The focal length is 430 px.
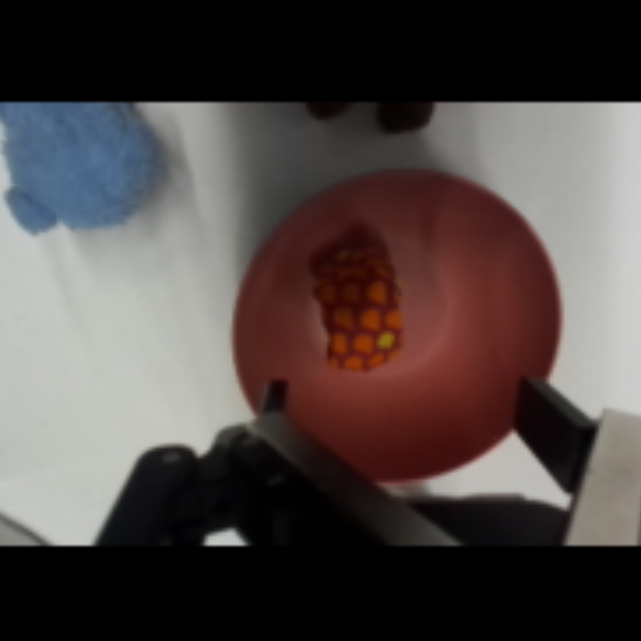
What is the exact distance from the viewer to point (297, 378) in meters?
0.269

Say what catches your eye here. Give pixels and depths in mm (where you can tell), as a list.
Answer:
- pink bowl [505, 290]: 247 mm
- red ball [406, 117]

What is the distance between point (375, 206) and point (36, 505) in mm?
325

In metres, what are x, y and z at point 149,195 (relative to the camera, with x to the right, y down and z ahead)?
(-0.102, -0.075, 0.256)

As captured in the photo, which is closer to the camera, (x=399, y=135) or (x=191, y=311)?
(x=399, y=135)

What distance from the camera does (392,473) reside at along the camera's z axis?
0.821ft

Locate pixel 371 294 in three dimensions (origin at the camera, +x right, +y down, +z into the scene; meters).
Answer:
(0.027, -0.014, 0.227)

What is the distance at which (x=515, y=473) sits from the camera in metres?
0.320

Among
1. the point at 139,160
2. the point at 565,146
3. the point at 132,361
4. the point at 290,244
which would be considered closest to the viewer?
the point at 139,160

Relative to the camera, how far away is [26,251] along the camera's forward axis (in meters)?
0.263

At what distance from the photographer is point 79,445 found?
302 millimetres

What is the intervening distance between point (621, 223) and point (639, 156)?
3.9 centimetres

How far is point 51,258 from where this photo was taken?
26.4 cm

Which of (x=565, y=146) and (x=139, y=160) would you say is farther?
(x=565, y=146)

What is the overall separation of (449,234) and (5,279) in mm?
274

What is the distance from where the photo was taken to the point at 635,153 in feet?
0.849

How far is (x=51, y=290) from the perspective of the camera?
270 mm

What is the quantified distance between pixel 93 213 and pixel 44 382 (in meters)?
0.149
